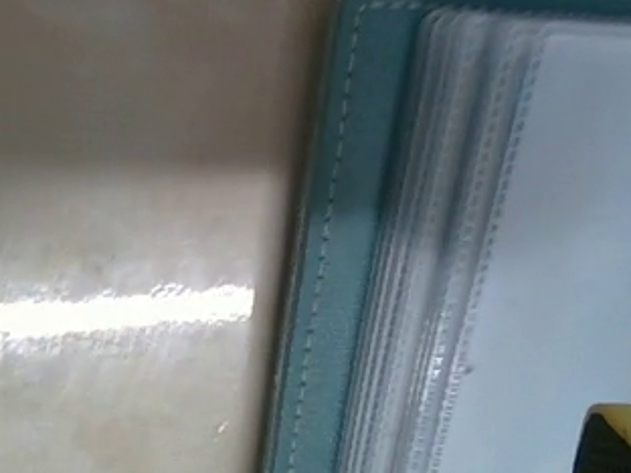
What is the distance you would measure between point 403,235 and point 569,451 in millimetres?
59

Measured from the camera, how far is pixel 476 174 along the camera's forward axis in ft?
0.373

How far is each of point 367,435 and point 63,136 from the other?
2.62 inches

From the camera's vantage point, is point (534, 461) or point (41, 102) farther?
point (534, 461)

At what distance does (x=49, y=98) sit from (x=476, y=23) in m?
0.055

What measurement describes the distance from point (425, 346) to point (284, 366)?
21 mm

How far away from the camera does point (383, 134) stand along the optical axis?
0.111 m

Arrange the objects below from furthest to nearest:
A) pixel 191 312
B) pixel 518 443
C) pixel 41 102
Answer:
pixel 518 443 > pixel 191 312 > pixel 41 102

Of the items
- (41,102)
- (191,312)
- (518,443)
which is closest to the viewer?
(41,102)

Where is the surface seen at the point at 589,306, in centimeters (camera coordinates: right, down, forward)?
(4.4, 1.1, 13.3)

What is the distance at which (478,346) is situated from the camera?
12.6cm

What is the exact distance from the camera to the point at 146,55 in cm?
9.4

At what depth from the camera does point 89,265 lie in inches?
4.05

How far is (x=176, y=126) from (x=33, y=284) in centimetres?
2.7

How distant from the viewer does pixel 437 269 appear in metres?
0.118

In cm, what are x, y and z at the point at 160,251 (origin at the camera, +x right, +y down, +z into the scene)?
(-2.1, 0.2, 10.7)

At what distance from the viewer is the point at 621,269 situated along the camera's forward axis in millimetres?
134

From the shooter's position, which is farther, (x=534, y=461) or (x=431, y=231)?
(x=534, y=461)

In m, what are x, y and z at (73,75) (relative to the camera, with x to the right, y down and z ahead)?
(-0.029, -0.019, 0.091)

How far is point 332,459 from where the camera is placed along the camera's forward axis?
0.131 meters

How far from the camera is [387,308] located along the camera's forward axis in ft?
0.394

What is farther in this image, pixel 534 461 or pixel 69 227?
pixel 534 461

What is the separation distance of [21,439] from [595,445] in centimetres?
7.3
